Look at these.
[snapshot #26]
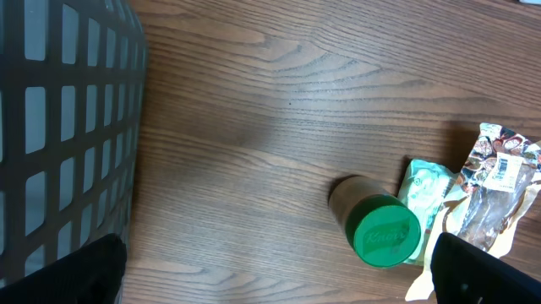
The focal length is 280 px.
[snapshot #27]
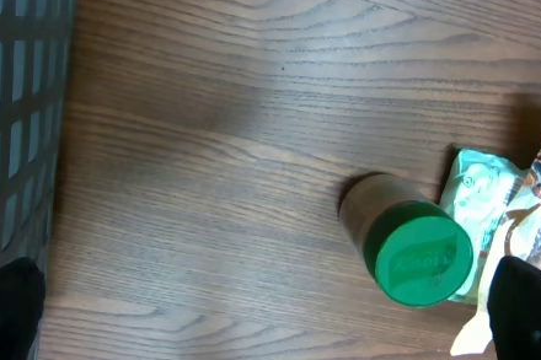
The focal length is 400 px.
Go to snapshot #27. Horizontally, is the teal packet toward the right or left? right
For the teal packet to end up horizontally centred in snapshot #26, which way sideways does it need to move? left
